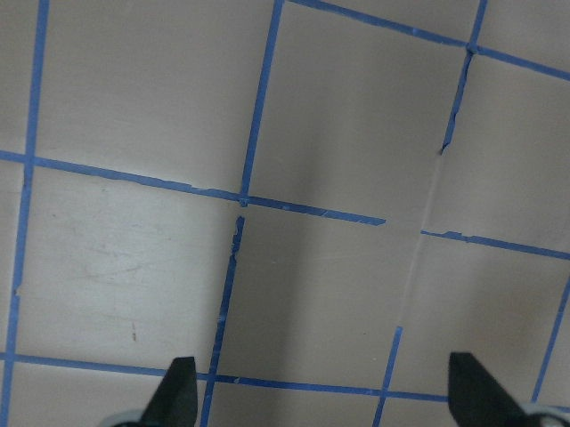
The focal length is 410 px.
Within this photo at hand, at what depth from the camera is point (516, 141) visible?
547 millimetres

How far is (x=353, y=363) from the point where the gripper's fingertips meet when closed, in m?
0.437

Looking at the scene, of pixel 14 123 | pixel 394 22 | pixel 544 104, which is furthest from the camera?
pixel 544 104

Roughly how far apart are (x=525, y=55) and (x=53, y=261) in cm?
63.2

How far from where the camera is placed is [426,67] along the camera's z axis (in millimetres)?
509

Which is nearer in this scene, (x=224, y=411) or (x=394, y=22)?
(x=394, y=22)

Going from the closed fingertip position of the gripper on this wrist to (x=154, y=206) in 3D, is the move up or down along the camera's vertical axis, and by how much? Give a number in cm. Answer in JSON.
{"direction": "up", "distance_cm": 6.7}

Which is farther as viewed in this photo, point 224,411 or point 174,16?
point 224,411

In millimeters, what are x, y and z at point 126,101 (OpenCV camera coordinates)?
(-180, -126, 460)

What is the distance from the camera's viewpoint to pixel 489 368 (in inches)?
23.77

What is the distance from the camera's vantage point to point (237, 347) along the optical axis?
1.749 feet

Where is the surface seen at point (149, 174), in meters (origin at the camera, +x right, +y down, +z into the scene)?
(-0.160, -0.047, 0.478)

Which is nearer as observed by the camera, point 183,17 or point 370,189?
point 183,17

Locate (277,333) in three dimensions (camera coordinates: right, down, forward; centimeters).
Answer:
(-1.3, 15.4, 53.9)

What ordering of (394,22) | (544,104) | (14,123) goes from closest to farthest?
1. (14,123)
2. (394,22)
3. (544,104)

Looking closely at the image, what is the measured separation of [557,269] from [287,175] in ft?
1.370

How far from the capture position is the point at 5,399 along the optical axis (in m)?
0.497

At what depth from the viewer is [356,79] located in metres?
0.497

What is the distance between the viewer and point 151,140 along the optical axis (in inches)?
18.57

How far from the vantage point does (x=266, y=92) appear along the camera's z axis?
483 millimetres

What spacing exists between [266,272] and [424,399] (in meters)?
0.305

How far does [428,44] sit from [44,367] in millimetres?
611

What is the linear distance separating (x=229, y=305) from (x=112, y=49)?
0.325m

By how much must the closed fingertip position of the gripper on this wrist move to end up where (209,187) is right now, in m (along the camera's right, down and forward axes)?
(-0.105, -0.091, 0.331)

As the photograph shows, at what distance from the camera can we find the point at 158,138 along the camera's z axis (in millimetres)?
473

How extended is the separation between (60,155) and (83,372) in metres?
0.264

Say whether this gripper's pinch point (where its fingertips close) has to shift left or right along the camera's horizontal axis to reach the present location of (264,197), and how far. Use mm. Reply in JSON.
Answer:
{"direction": "left", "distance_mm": 40}
